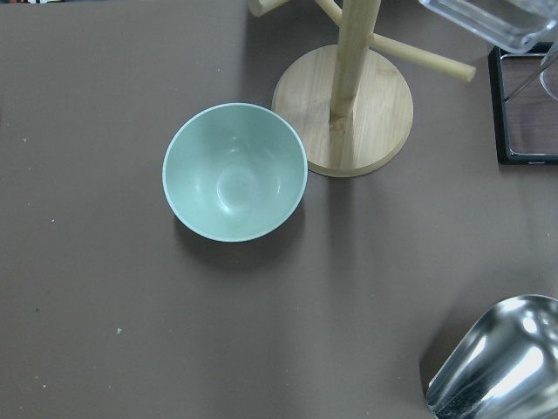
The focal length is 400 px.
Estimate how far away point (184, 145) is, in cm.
39.1
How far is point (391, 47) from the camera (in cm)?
29.3
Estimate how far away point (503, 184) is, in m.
0.417
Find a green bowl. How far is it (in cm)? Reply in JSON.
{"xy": [235, 166], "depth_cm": 42.3}
